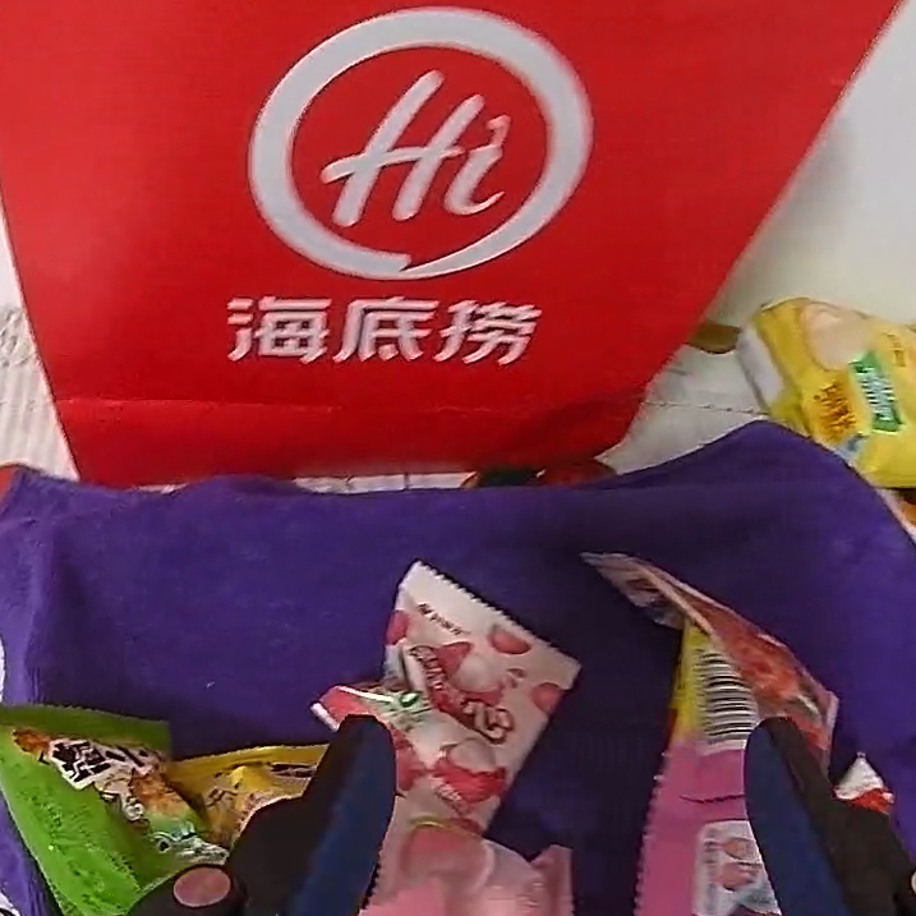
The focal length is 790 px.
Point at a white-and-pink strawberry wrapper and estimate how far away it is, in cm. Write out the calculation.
Position in the image: (465, 698)
Edges: (385, 661), (525, 754)
Apparent size = √((525 - 385)² + (754 - 661)²) = 168 px
True size ≈ 5.5 cm
Depth = focal length · true size / apparent size = 790 · 5.5 / 168 = 25.9 cm
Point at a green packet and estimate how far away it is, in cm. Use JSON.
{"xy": [104, 825], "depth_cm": 15.5}
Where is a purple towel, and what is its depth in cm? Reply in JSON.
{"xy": [210, 606], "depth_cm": 23.3}
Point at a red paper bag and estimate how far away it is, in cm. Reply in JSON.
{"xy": [415, 35], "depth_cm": 14.7}
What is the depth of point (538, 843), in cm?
24.5
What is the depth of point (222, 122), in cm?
15.3
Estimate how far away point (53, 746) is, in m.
0.163
